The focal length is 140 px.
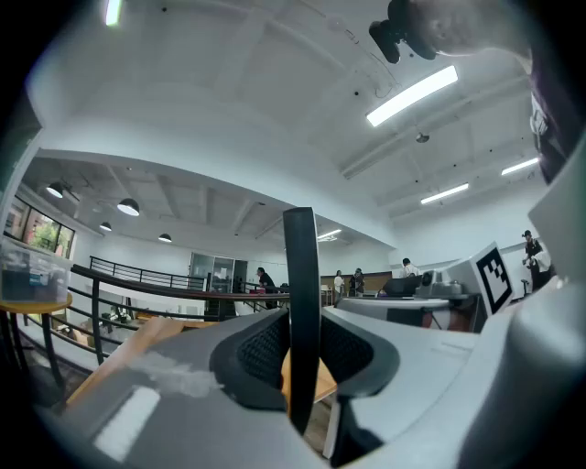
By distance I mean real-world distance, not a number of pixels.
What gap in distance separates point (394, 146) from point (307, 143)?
1608 millimetres

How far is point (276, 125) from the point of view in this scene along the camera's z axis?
193.1cm

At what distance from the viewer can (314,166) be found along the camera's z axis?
2.225 m

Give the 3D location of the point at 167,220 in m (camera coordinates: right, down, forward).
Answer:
(-5.404, -0.713, 4.581)

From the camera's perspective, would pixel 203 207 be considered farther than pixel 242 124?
Yes

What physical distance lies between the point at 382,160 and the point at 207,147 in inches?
118.00

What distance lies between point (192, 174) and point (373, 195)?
3795mm

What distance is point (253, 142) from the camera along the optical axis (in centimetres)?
164.8

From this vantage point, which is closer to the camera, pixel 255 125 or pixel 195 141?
pixel 195 141

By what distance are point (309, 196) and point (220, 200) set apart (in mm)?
3300

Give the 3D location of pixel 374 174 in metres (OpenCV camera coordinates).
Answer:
(1.761, -1.389, 2.660)

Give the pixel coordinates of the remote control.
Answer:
(301, 301)

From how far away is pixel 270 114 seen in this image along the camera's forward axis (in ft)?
5.766

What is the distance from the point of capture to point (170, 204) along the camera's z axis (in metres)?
3.866

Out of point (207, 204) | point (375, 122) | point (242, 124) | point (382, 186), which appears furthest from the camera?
point (207, 204)

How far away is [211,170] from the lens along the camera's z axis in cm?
122.9

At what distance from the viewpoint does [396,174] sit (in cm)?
254.3

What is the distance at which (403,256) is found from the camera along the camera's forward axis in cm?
331.9
